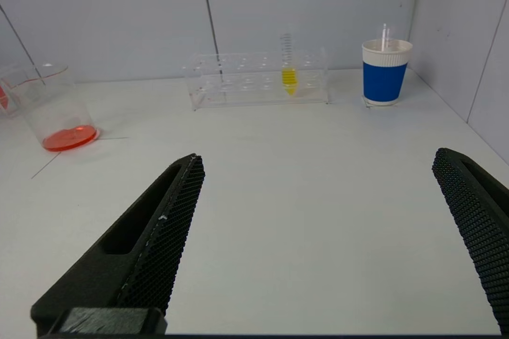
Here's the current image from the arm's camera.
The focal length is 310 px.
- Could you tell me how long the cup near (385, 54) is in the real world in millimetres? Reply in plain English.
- 106 mm or so.
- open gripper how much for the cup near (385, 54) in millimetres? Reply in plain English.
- Around 63 mm across.
